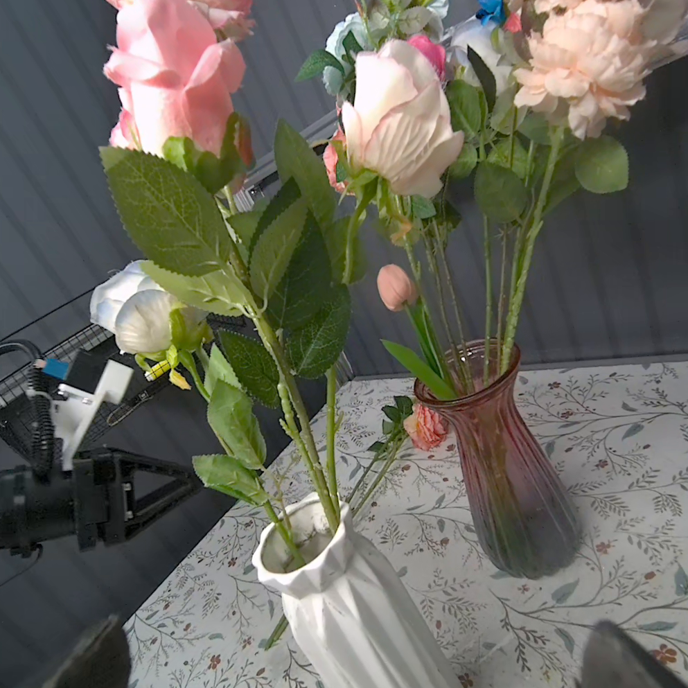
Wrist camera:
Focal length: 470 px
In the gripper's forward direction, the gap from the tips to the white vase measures 133 millimeters.
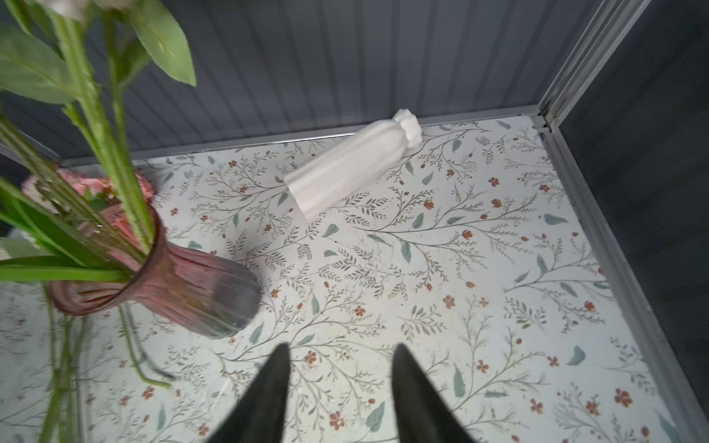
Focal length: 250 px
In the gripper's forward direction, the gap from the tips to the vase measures 151 millimeters.
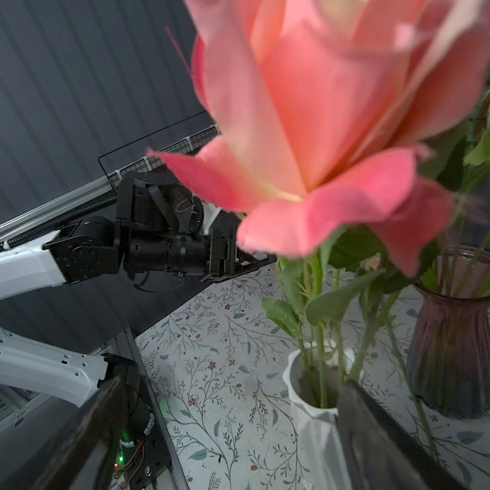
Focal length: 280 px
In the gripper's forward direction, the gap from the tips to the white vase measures 75 millimeters.
